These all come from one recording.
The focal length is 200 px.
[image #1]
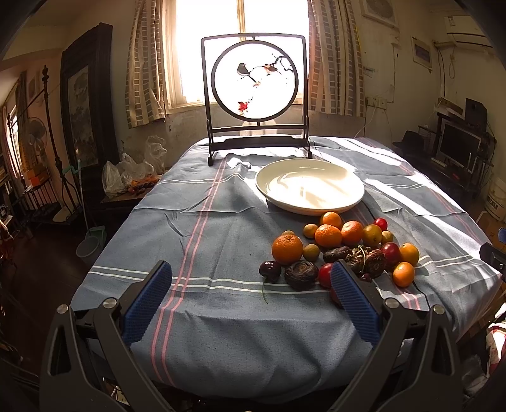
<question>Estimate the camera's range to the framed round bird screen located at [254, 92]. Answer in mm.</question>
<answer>approximately 575 mm</answer>
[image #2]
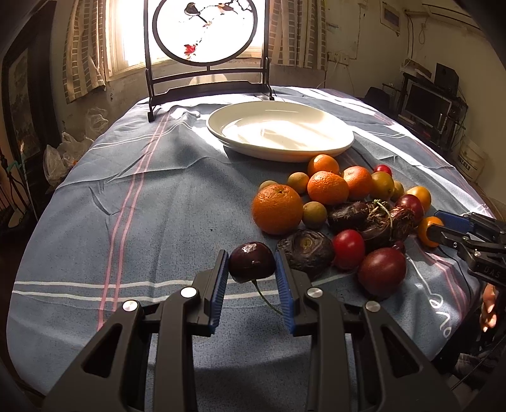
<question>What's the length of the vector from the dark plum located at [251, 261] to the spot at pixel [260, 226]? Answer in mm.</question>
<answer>approximately 58 mm</answer>
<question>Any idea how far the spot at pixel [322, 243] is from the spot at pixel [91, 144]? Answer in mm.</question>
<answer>approximately 1264 mm</answer>
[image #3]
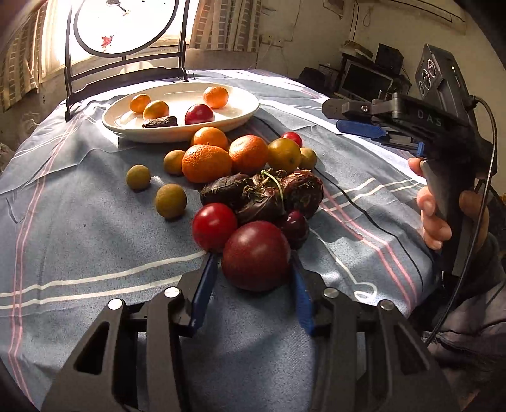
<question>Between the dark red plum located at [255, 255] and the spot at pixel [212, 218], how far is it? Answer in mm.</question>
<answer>approximately 38 mm</answer>
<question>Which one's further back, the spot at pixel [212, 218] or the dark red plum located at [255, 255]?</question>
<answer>the spot at pixel [212, 218]</answer>
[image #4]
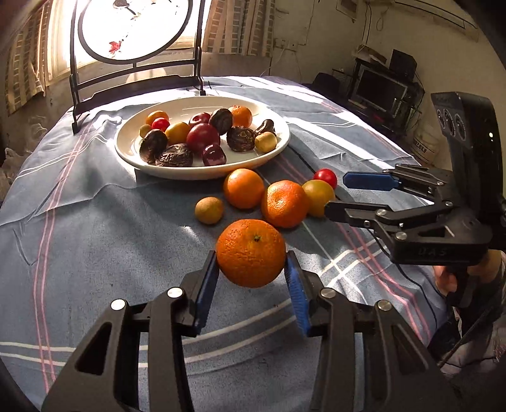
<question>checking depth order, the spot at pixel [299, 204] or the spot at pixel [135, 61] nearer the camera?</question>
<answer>the spot at pixel [299, 204]</answer>
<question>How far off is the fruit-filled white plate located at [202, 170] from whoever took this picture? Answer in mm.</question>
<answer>approximately 174 mm</answer>
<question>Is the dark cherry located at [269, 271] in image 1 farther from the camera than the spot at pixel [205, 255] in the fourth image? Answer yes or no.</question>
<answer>yes</answer>
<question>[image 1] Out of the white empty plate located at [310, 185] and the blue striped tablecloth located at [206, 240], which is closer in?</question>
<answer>the blue striped tablecloth</answer>
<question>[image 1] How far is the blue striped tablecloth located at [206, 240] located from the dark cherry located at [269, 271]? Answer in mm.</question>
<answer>approximately 132 mm</answer>
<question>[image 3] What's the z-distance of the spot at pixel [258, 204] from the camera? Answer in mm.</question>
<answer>approximately 127 mm</answer>
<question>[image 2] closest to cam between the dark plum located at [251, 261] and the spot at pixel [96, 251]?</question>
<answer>the dark plum located at [251, 261]</answer>
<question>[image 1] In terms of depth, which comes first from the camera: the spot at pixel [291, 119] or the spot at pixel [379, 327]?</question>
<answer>the spot at pixel [379, 327]</answer>
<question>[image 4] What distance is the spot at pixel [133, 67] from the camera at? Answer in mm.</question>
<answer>approximately 325 mm</answer>
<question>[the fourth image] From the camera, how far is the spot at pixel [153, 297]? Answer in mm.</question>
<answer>approximately 119 mm</answer>
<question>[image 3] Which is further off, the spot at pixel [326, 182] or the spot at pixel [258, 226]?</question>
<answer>the spot at pixel [326, 182]</answer>
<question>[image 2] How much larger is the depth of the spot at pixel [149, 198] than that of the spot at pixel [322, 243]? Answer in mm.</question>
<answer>approximately 70 mm</answer>
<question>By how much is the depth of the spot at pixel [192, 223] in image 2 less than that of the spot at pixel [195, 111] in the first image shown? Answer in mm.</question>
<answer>1055 mm</answer>
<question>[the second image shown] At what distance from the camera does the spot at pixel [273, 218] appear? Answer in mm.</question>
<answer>approximately 156 mm</answer>
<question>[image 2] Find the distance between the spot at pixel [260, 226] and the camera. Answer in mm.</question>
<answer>approximately 164 mm</answer>
